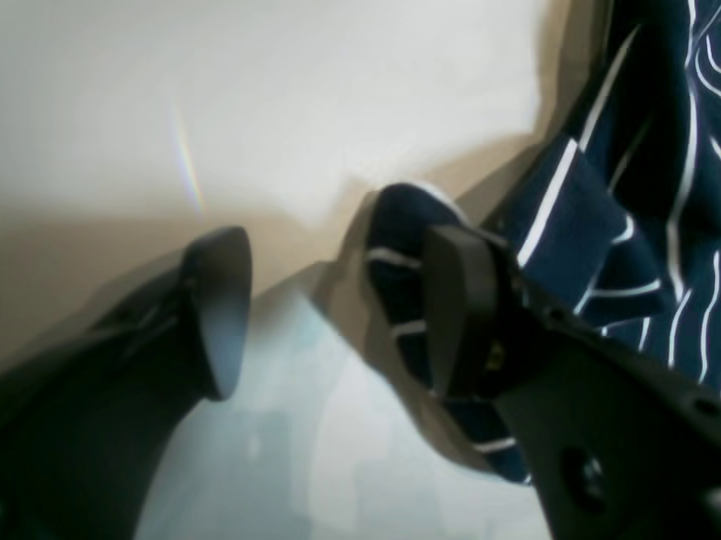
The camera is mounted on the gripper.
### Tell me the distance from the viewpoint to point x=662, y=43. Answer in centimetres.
Its depth is about 16.7 cm.

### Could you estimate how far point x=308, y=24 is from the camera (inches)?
About 5.3 in.

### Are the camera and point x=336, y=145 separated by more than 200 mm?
No

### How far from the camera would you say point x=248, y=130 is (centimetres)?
Roughly 12.4 cm.

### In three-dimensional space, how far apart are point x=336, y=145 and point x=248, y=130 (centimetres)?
That's roughly 2.9 cm.

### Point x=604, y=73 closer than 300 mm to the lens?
Yes

